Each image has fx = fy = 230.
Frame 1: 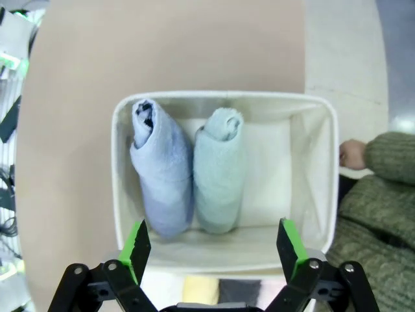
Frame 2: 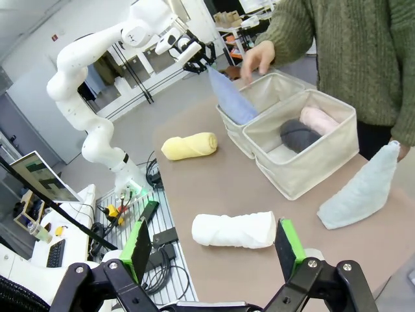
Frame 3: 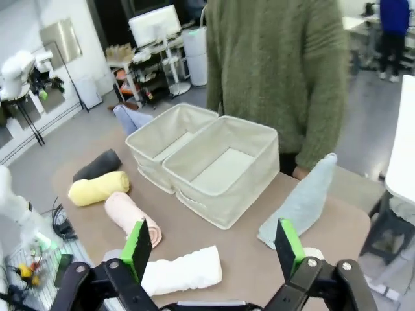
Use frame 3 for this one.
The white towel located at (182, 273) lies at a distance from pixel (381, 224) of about 118.9 cm.
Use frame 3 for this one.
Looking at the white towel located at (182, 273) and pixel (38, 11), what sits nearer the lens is the white towel located at (182, 273).
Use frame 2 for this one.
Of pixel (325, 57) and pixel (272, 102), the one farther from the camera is pixel (272, 102).
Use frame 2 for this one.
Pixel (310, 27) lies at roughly 62.5 cm from the camera.
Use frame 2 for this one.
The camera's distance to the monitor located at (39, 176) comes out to 99.1 cm.
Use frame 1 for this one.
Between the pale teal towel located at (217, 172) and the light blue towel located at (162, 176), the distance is 6.7 cm.
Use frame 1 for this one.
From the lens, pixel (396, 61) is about 129.8 cm away.
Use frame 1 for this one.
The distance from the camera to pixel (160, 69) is 40.2 cm.
